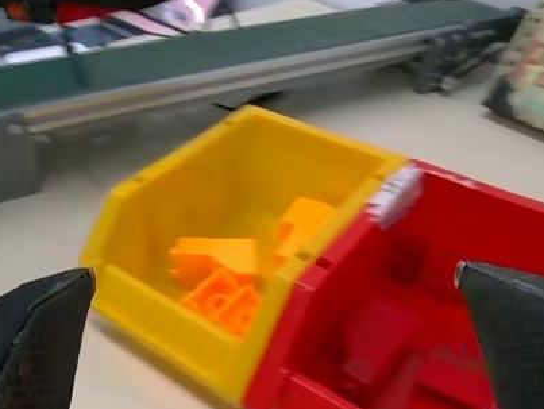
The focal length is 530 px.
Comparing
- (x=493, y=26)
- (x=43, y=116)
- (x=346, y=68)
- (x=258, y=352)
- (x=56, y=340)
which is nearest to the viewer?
(x=56, y=340)

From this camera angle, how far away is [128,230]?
299 mm

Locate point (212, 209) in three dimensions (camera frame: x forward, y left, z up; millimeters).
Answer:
(368, 42, -4)

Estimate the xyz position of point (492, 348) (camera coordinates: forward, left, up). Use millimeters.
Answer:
(93, -38, -25)

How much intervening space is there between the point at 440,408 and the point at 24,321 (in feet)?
0.840

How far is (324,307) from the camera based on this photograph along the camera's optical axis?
0.253m

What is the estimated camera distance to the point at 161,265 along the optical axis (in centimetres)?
32.9

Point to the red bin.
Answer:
(473, 384)

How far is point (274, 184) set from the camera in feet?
1.256

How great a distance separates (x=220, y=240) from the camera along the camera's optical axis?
323 millimetres

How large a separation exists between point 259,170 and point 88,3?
0.535 ft

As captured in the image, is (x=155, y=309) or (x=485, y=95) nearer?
(x=155, y=309)

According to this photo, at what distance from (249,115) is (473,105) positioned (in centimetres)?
32.7

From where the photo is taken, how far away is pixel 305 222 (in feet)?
1.122

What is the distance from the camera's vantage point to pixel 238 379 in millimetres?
243

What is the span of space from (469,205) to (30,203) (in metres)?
0.314

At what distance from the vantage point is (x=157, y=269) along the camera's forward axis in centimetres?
32.7

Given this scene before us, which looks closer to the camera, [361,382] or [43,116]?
[361,382]
